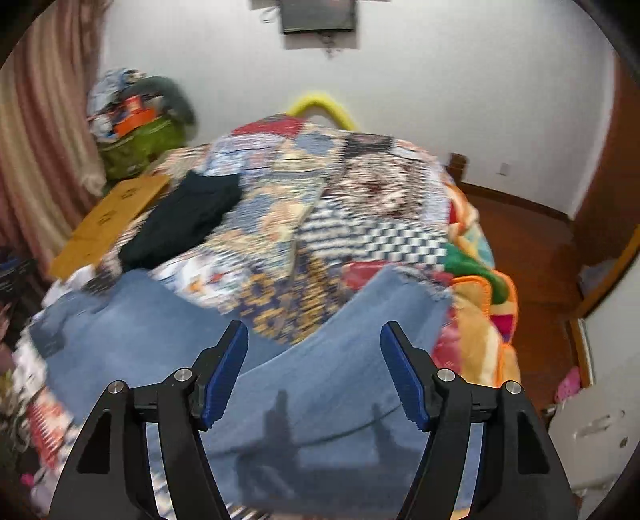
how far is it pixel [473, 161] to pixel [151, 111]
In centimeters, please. 212.9 cm
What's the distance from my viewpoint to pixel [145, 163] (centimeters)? 120.9 cm
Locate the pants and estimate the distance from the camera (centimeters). [320, 384], 21.5 cm
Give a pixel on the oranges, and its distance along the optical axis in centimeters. I don't see any oranges in this image.
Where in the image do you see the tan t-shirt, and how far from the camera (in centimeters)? I can't see the tan t-shirt here.
